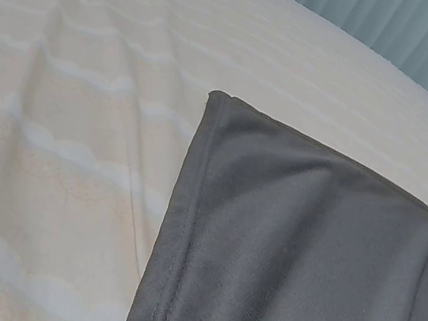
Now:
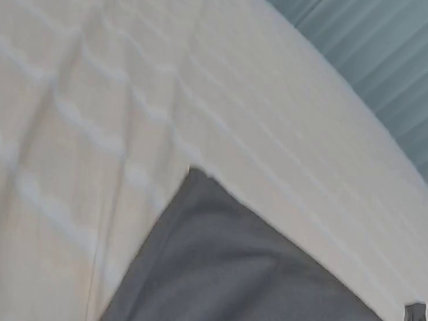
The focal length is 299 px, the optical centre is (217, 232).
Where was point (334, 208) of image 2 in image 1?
[366, 123]
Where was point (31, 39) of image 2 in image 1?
[10, 23]
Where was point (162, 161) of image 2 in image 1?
[178, 94]
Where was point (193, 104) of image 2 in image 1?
[192, 47]
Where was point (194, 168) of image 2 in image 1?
[214, 92]
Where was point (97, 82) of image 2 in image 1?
[88, 42]
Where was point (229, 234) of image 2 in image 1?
[273, 148]
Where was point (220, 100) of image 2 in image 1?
[217, 42]
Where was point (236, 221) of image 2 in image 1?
[275, 136]
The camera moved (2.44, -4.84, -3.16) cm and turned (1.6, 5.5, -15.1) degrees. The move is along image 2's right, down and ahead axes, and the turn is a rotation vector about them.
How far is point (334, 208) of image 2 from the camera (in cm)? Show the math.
Same point in image 1: (366, 123)
Lens distortion: too large to triangulate
Depth ≈ 42.7 cm
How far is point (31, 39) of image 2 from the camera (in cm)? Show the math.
Same point in image 1: (10, 23)
Lens distortion: too large to triangulate
Depth ≈ 22.8 cm
